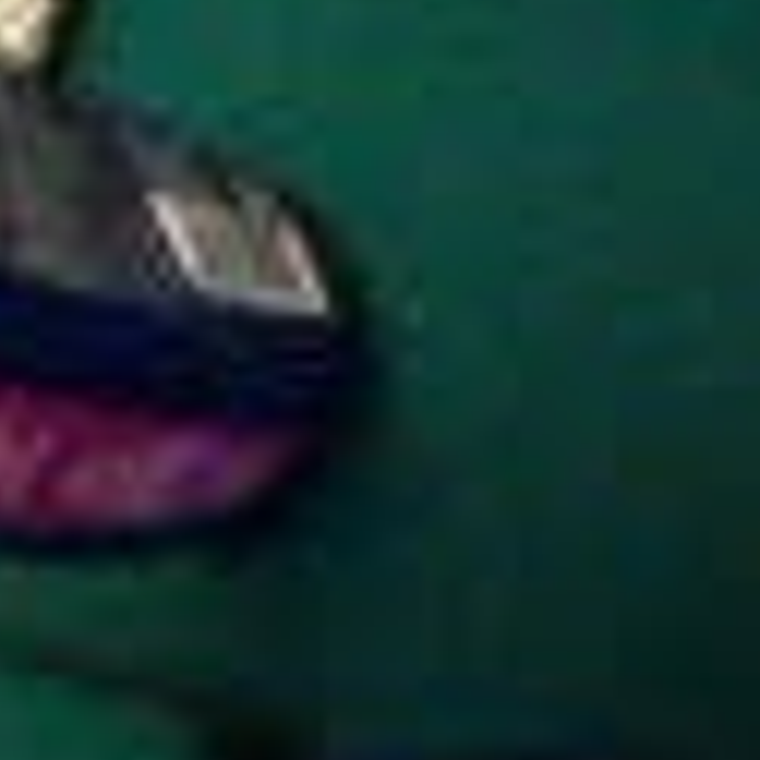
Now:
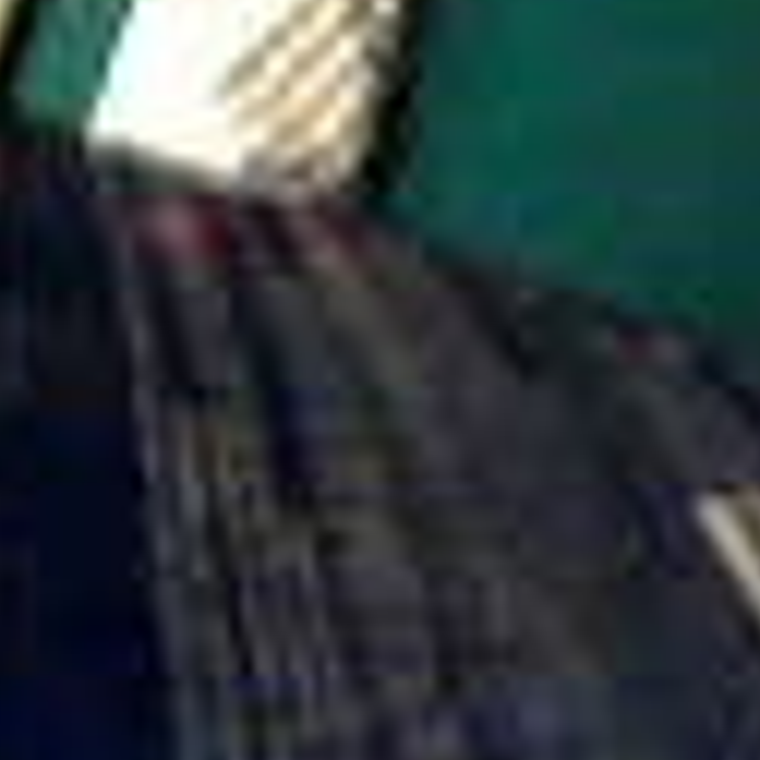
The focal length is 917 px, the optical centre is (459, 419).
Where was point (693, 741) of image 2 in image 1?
[105, 260]
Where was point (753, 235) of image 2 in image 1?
[268, 95]
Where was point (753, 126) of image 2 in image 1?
[280, 28]
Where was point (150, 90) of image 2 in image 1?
out of view
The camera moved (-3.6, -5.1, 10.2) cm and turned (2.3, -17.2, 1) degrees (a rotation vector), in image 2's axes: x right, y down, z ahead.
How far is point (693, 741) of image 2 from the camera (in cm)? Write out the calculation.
In image 1: (105, 260)
Lens distortion: too large to triangulate
Estimated depth ~ 7.8 cm
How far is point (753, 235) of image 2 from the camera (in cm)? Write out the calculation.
In image 1: (268, 95)
Lens distortion: too large to triangulate
Estimated depth ~ 17.6 cm
